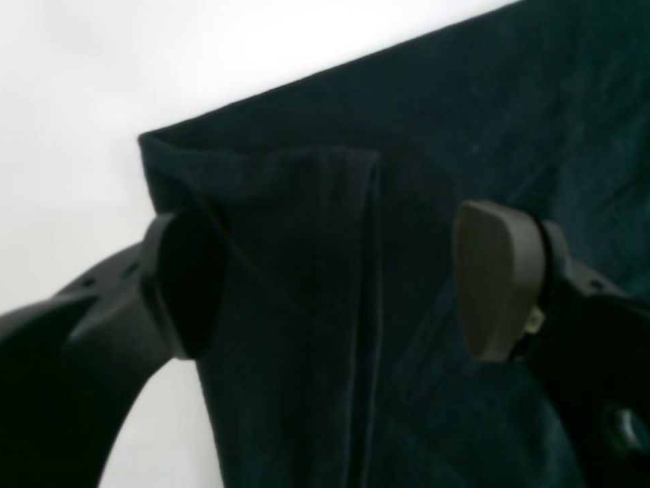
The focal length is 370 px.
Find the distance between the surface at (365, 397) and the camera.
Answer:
Around 136 mm
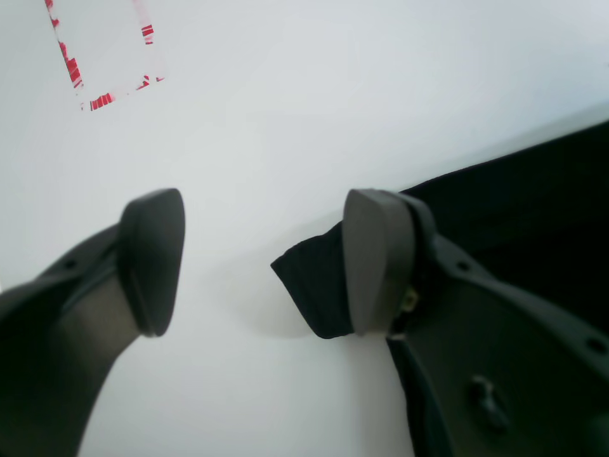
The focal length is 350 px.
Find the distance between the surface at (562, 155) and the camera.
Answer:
Around 222 mm
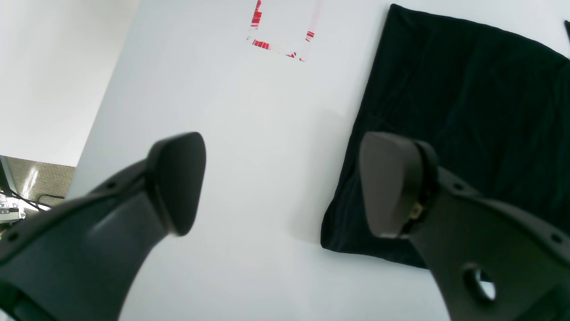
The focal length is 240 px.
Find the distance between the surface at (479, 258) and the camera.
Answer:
Around 59 mm
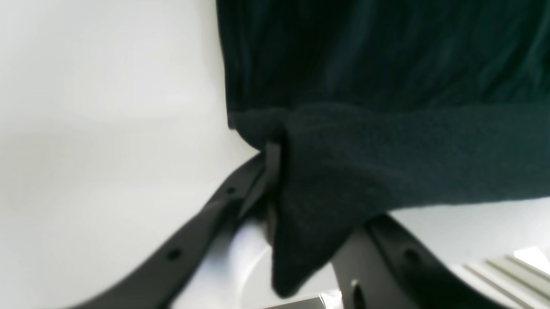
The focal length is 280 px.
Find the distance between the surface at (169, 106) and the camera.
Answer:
Around 183 mm
